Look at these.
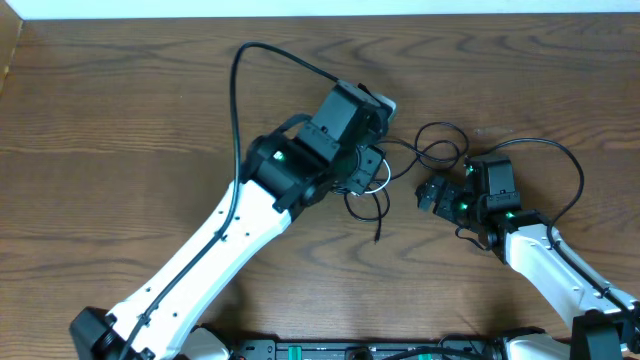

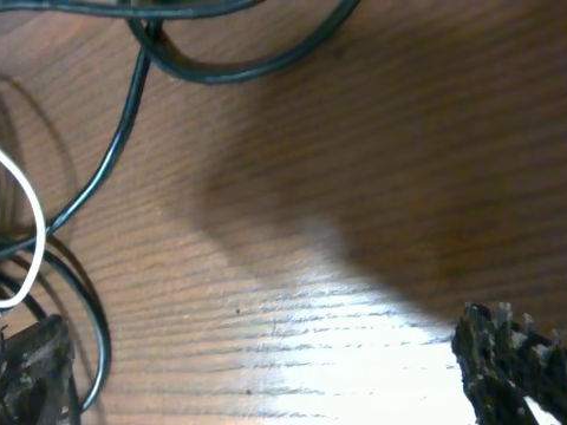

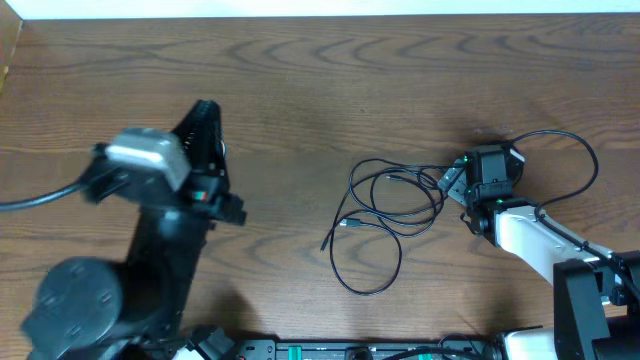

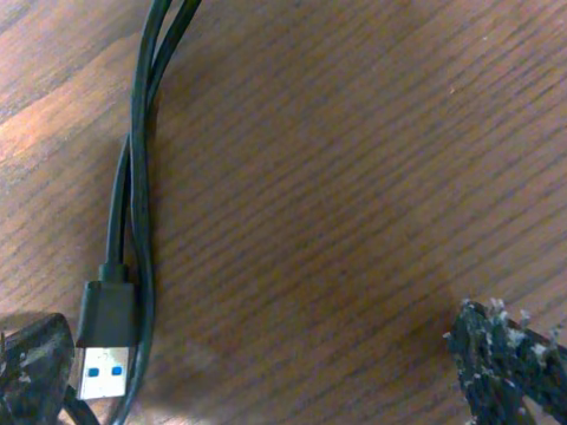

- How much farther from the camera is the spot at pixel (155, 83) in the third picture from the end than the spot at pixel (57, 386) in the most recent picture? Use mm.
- 50 mm
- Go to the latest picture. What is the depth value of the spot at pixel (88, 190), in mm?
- 113 mm
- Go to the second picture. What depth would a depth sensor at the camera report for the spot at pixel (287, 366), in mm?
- 130 mm
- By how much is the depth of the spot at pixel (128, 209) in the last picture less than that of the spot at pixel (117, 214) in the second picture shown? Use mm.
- 37 mm
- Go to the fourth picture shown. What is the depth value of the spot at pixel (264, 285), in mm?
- 106 mm
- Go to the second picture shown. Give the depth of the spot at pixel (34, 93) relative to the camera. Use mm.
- 159 mm
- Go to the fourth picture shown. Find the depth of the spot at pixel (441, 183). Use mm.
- 103 mm
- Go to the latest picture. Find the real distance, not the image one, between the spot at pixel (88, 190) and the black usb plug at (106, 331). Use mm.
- 43 mm
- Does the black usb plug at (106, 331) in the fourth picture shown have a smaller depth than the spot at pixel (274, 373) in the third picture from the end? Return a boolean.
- True
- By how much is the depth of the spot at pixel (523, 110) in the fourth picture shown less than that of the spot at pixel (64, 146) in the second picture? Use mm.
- 53 mm
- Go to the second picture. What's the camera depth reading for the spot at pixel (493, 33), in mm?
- 99 mm
